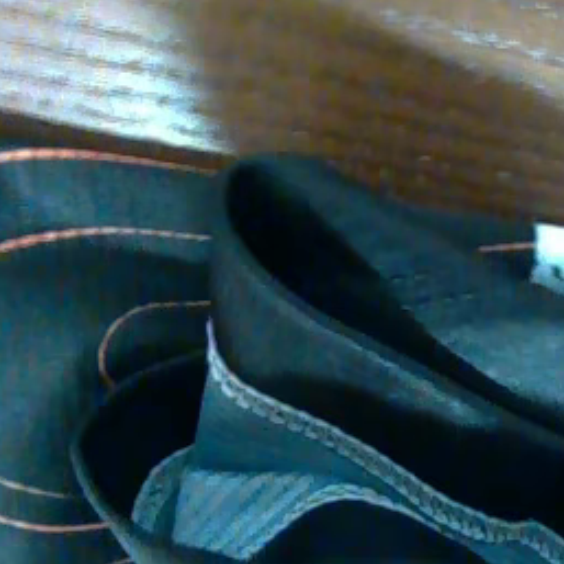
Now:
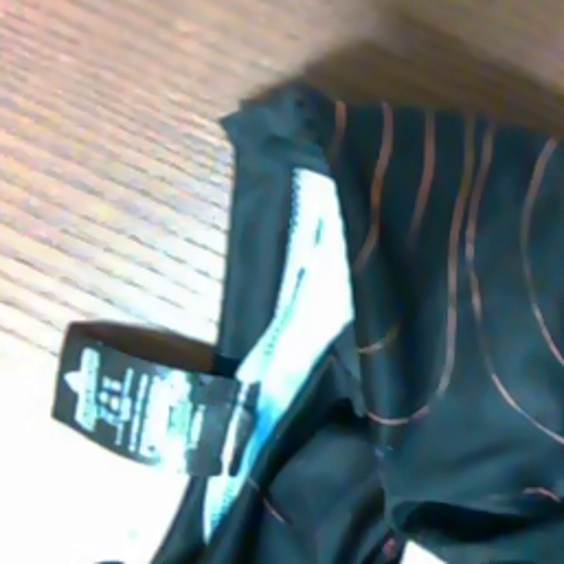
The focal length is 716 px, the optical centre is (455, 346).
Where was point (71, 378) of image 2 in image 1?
out of view
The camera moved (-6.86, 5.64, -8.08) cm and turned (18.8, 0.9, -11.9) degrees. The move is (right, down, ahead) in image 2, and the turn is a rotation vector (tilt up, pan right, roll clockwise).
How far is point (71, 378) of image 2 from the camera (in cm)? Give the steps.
In image 1: out of view, so can't triangulate
Estimated depth ≈ 19.9 cm
